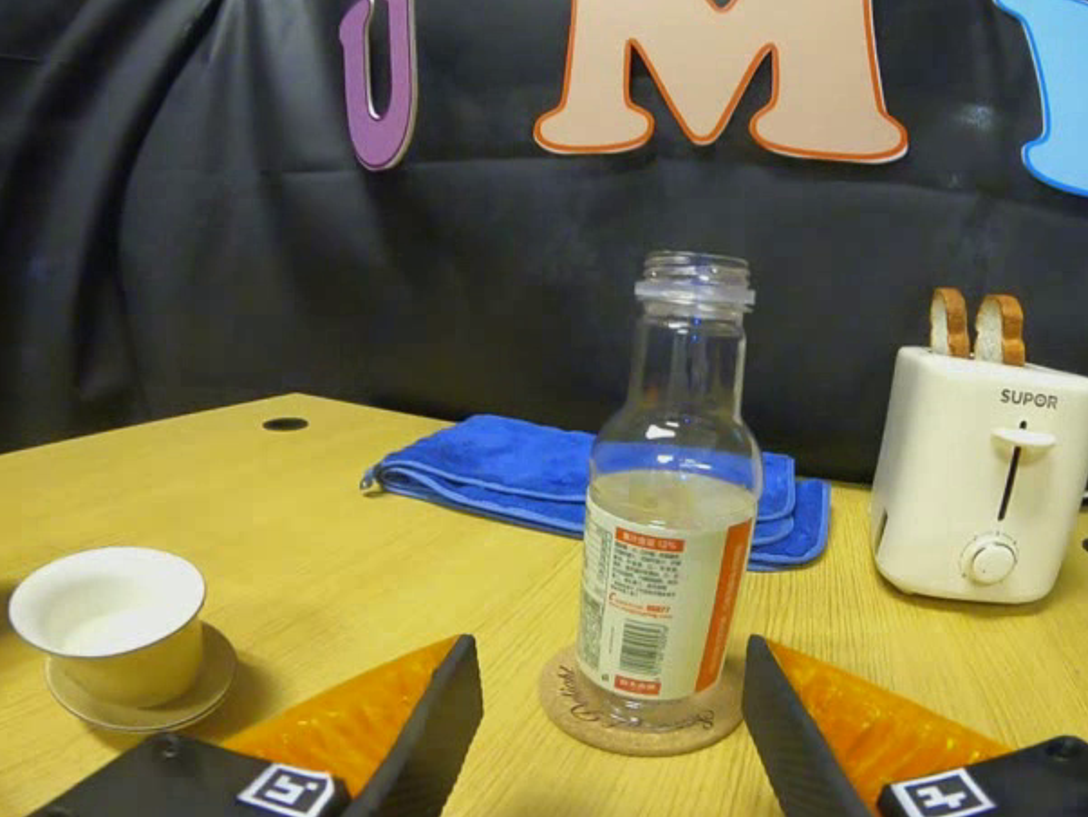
1. What is the distance between the bottle at (665, 530) and the coaster at (572, 705), measured point to point?
10.6 centimeters
2. Which of these two is further from the camera: the folded blue towel at (539, 467), the coaster at (572, 705)?
the folded blue towel
3. As seen in the photo, which lies farther from the camera: the white toaster at (991, 467) or the bottle at (665, 530)?
the white toaster
4. Could a parallel gripper set to 2 centimeters close around the bottle at (665, 530)? Return a boolean.
false
